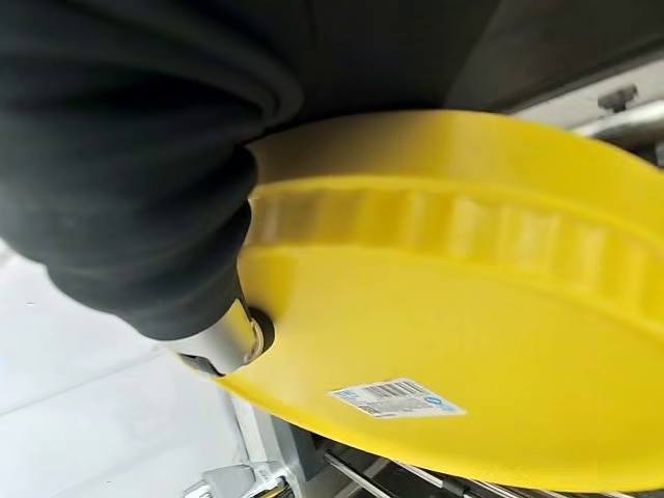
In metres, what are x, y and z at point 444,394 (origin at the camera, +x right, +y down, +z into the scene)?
(0.055, 0.055, 0.139)

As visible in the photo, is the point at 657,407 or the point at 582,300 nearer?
the point at 582,300

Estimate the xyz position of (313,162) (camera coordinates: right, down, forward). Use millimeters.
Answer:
(0, -25, 79)

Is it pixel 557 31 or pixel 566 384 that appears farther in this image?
pixel 566 384

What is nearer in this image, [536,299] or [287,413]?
[536,299]

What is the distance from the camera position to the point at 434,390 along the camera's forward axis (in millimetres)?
138

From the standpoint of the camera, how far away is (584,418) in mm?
119

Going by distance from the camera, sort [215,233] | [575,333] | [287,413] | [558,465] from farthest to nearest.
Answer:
[287,413] > [558,465] > [575,333] > [215,233]

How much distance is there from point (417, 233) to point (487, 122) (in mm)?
28

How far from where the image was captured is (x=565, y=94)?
0.370 ft

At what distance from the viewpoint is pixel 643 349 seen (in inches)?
3.30

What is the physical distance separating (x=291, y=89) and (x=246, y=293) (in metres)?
0.08

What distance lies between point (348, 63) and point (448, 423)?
6.29 inches

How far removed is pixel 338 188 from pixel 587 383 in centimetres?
10.1

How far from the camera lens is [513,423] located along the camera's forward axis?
139 mm

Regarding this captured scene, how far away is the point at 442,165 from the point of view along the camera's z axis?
67mm

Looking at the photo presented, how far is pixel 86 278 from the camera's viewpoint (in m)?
0.06

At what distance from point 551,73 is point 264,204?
9.3 centimetres

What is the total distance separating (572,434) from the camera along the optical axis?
0.13 metres

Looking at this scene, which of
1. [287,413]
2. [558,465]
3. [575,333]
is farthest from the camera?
[287,413]

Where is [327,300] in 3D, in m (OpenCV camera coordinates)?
(0.004, 0.012, 0.112)

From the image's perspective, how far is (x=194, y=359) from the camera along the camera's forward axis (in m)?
0.10

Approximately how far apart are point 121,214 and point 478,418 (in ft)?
0.52
